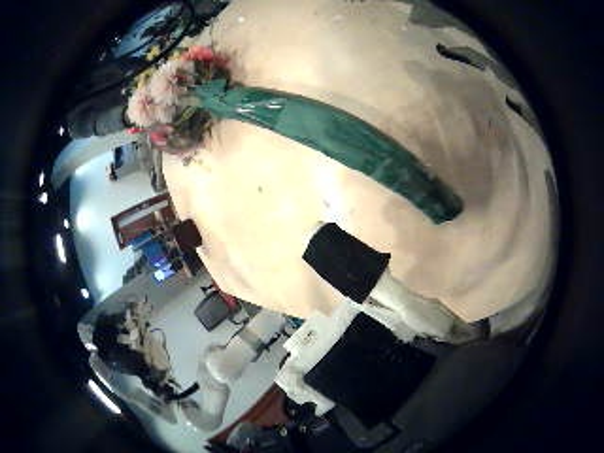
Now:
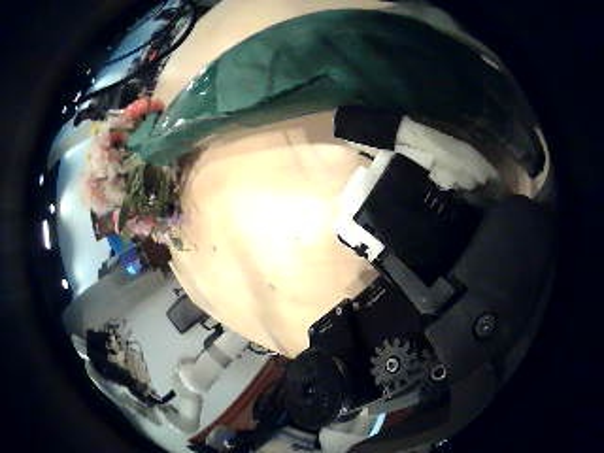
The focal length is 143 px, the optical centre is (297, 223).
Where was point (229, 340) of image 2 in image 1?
[261, 322]
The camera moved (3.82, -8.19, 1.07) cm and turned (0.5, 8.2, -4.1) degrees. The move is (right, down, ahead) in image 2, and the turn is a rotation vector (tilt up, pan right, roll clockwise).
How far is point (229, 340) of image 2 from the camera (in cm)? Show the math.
Match in image 1: (261, 322)
Lens distortion: too large to triangulate
Depth ≈ 36.8 cm
